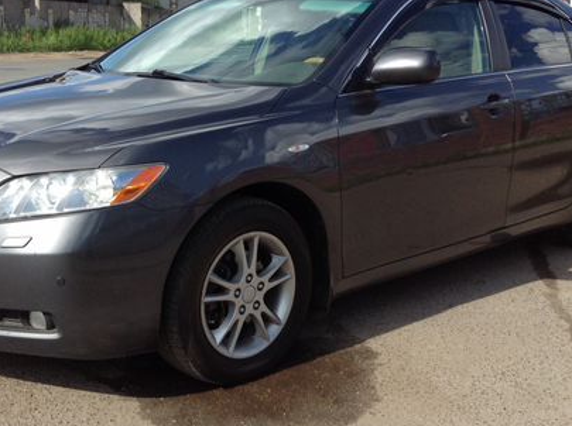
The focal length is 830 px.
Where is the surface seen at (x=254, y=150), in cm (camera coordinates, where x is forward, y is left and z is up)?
(322, 12, 24)

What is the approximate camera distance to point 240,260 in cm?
327

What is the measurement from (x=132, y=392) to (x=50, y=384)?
13.5 inches

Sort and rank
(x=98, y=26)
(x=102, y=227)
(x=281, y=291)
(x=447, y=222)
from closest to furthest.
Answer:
1. (x=102, y=227)
2. (x=281, y=291)
3. (x=447, y=222)
4. (x=98, y=26)

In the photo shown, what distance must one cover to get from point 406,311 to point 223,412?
146cm

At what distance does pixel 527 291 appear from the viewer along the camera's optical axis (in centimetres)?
467

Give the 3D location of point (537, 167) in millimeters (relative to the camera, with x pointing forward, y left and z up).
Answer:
(4650, -1379, 253)

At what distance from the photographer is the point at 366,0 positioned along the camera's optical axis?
404cm

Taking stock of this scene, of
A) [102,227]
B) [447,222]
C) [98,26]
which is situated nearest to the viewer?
[102,227]

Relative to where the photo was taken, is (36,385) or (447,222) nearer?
(36,385)

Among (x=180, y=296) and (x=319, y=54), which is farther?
(x=319, y=54)

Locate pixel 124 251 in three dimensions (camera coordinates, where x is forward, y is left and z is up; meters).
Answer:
(2.85, 0.56, -0.13)

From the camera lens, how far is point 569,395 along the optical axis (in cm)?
339

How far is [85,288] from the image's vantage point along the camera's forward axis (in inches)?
111

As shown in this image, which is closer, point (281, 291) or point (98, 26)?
point (281, 291)

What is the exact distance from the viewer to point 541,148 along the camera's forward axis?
465 cm

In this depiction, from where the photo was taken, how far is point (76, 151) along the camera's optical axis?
115 inches

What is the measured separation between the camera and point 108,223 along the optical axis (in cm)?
281

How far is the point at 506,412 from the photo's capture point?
323cm

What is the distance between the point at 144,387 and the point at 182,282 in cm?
57

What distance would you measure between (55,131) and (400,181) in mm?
1581

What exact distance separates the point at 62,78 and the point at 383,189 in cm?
179

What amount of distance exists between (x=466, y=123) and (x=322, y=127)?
0.99 meters
